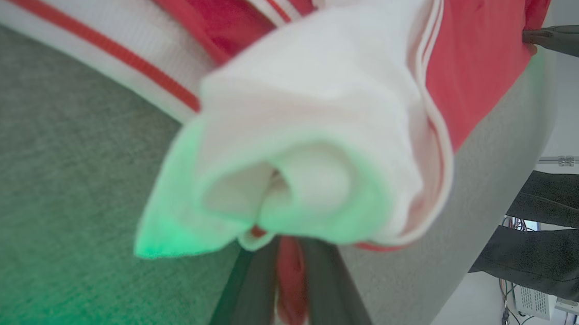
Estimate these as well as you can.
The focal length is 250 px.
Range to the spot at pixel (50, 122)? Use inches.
2.3
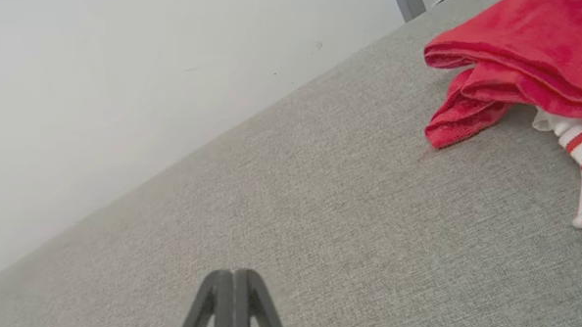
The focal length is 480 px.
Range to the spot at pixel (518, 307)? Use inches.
7.5
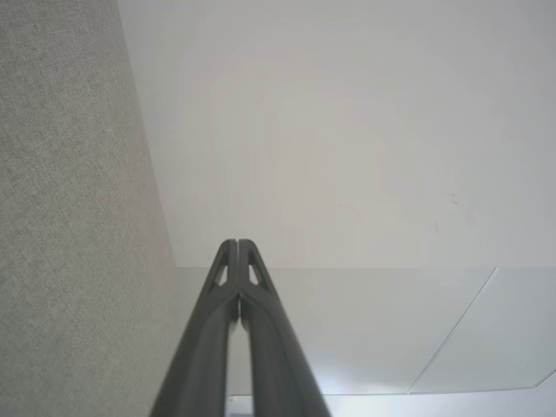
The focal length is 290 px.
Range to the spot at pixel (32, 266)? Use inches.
5.9
